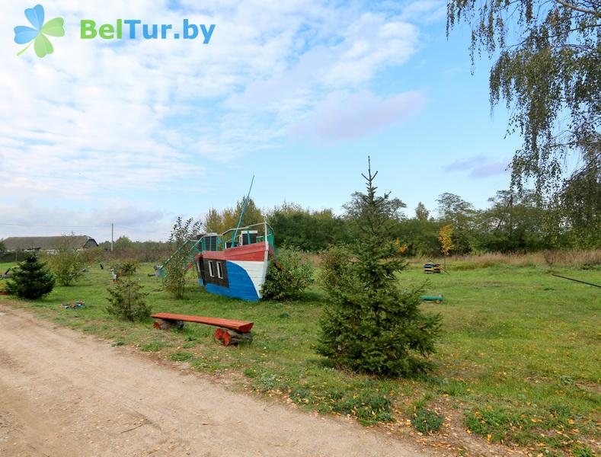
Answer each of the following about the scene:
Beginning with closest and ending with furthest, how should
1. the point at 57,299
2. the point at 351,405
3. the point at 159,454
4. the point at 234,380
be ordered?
the point at 159,454
the point at 351,405
the point at 234,380
the point at 57,299

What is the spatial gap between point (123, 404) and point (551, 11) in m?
12.4

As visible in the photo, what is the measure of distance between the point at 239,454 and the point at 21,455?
6.41 feet

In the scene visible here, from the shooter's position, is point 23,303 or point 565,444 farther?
point 23,303

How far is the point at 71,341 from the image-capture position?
25.1ft

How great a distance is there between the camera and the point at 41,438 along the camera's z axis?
12.3 feet

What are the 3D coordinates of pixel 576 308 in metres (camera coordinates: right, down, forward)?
(9.76, 2.82, 13.53)

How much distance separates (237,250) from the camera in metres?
16.2

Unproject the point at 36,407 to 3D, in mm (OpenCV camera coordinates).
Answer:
(-3087, 2095, 4465)

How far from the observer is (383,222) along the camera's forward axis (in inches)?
233

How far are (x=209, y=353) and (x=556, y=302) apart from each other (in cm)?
1403

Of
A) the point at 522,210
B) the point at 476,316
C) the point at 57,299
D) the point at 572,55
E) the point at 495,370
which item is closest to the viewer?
the point at 495,370

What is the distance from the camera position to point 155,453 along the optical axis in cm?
345

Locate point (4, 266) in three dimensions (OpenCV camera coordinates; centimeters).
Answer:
(-3363, 438, 4350)

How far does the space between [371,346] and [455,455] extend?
81.6 inches

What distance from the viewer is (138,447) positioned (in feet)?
11.6

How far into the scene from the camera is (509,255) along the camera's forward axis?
36.0 m

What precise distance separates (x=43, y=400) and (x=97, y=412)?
97 cm

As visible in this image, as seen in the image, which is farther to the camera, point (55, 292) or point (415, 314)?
point (55, 292)

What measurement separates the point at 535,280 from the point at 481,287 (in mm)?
4511

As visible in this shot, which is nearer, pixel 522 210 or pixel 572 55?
pixel 572 55

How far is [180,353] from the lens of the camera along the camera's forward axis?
6.51 meters

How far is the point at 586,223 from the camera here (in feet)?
33.3
